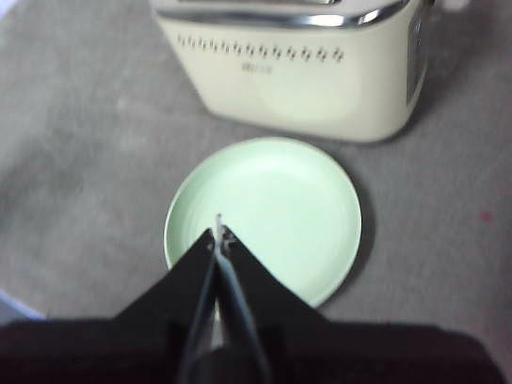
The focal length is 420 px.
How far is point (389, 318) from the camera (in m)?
0.360
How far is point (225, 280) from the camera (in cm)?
10.4
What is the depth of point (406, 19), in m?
0.323
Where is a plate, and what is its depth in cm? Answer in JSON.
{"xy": [272, 206], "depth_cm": 44.8}
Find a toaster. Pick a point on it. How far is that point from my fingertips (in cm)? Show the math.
Where the fingertips would meet: at (218, 238), depth ≈ 13.4 cm
Toaster: at (305, 74), depth ≈ 37.5 cm
Ahead = object depth - fingertip depth = 37.5 - 13.4 = 24.1 cm
Right of the fingertips ≈ 7.7 cm
Down from the fingertips ≈ -9.8 cm
Straight-line distance = sqrt(ahead^2 + right^2 + down^2) = sqrt(24.1^2 + 7.7^2 + (-9.8)^2) = 27.1 cm
